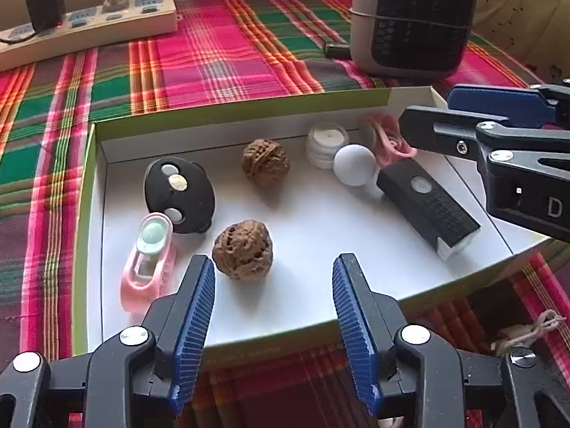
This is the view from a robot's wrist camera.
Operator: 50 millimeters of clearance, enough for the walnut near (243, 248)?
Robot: yes
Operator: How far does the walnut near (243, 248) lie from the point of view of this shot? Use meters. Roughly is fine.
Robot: 0.16 meters
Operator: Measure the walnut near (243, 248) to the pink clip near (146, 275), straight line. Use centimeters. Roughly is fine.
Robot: 5 centimeters
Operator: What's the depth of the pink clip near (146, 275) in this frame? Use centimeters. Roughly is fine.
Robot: 15 centimeters
